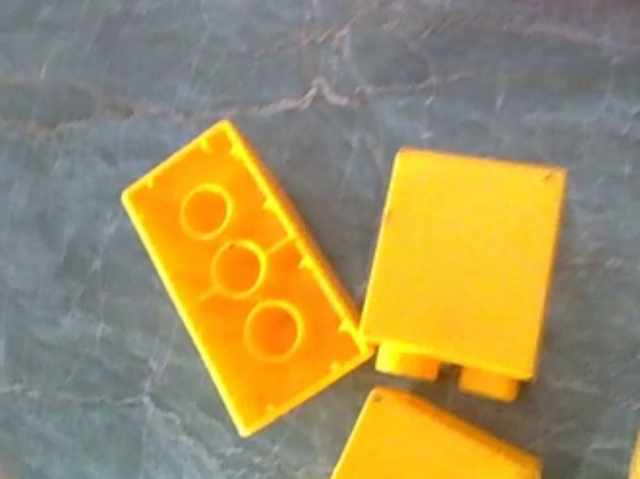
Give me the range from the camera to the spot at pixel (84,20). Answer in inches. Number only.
8.7

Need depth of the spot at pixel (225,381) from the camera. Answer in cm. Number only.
16.2

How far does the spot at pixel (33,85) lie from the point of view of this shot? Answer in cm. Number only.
22.2

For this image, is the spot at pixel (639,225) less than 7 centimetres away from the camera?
No.

